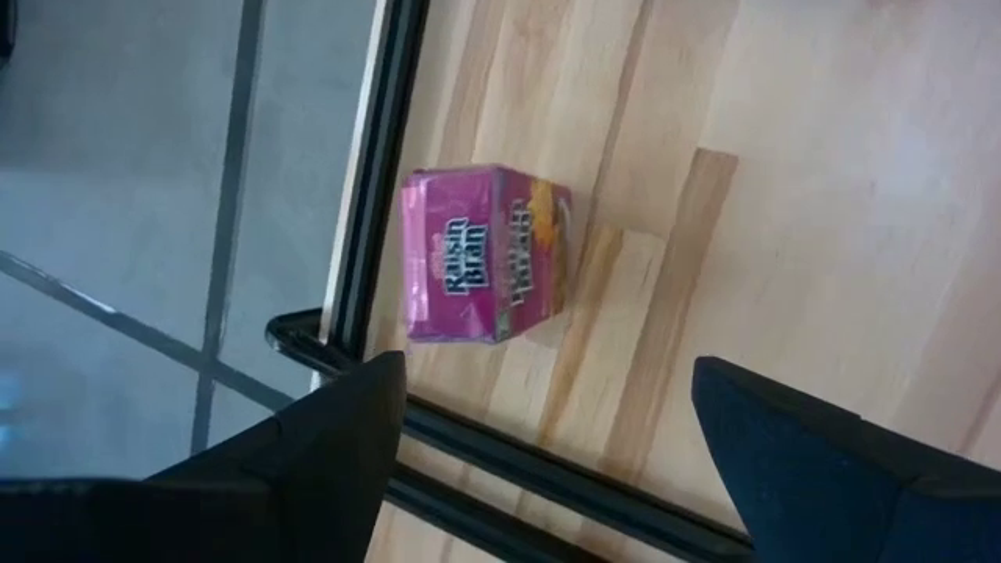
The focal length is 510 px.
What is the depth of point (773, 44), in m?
0.258
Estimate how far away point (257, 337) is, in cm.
159.2
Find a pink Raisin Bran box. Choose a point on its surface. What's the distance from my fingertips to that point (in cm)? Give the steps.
Where the fingertips would meet: at (552, 374), depth ≈ 11.0 cm
Pink Raisin Bran box: at (485, 213), depth ≈ 19.5 cm
Forward = object depth − fingertip depth = 19.5 − 11.0 = 8.5 cm
Right of the fingertips ≈ -1.8 cm
Down from the fingertips ≈ -4.7 cm
Straight-line distance = √(forward² + right² + down²) = √(8.5² + (-1.8)² + (-4.7)²) = 9.9 cm
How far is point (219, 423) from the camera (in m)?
1.709
